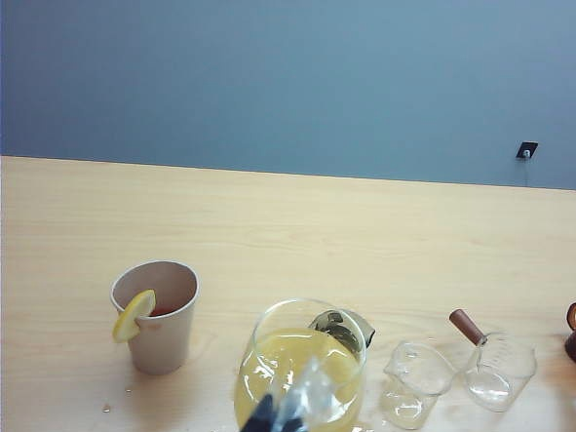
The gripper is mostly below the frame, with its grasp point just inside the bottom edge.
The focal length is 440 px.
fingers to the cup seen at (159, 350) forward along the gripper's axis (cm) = 24
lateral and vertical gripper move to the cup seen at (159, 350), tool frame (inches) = 6 to the left / 8 down
